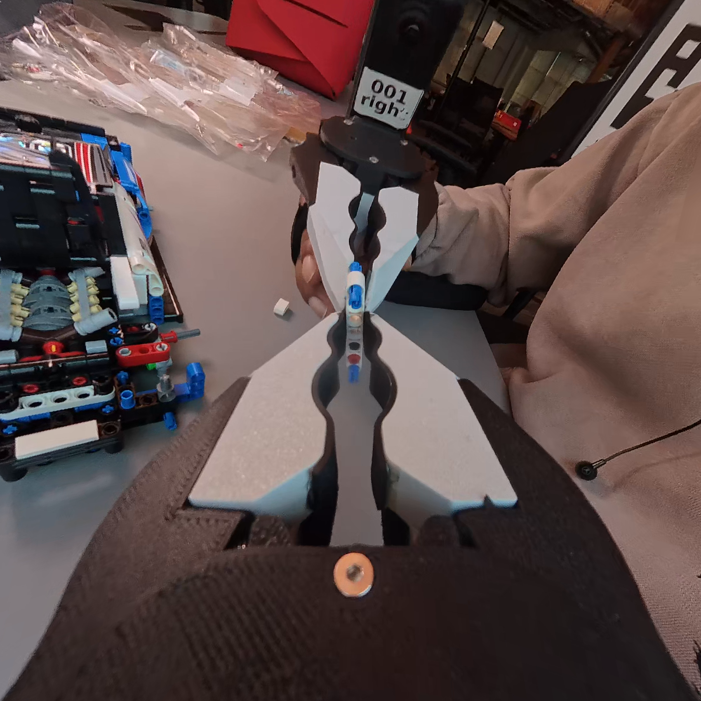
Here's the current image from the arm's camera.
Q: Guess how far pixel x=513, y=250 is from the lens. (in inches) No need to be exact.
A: Roughly 14 in from the viewpoint.
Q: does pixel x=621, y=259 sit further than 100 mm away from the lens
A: yes
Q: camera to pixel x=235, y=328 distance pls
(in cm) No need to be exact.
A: Depth: 24 cm.
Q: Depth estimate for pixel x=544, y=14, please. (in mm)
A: Maybe 4581 mm.
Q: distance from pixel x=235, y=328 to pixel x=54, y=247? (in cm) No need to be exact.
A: That's roughly 11 cm.
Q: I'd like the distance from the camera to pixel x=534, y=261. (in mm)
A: It's 355 mm away.
